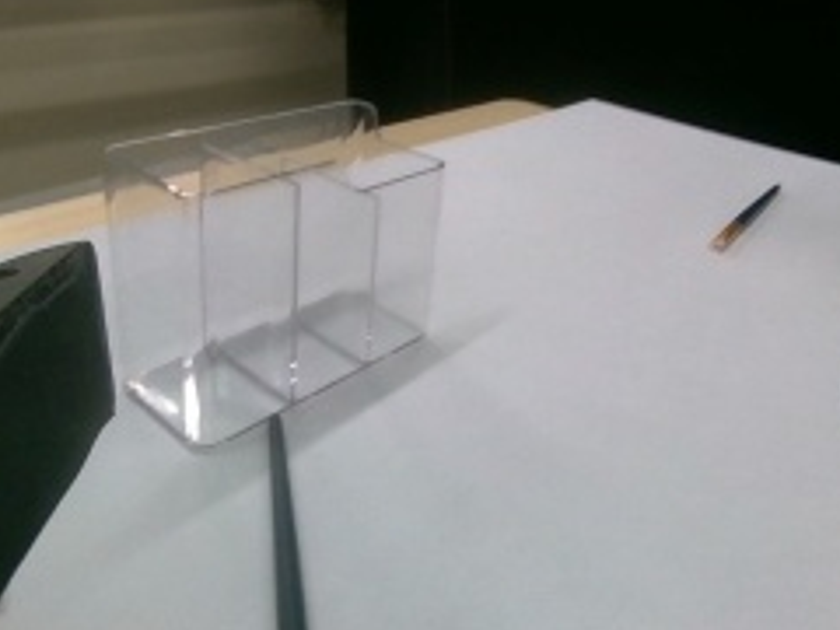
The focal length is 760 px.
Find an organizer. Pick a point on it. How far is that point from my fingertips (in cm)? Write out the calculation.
Where the fingertips would meet: at (468, 266), depth ≈ 11.4 cm
Organizer: at (271, 208), depth ≈ 25.9 cm
Forward = object depth - fingertip depth = 25.9 - 11.4 = 14.5 cm
Right of the fingertips ≈ -5.5 cm
Down from the fingertips ≈ -1.0 cm
Total distance = √(forward² + right² + down²) = √(14.5² + (-5.5)² + (-1.0)²) = 15.5 cm
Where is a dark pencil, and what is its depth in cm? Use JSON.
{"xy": [750, 211], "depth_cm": 52.2}
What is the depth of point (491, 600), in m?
0.23
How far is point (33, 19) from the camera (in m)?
1.45
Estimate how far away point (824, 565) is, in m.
0.25
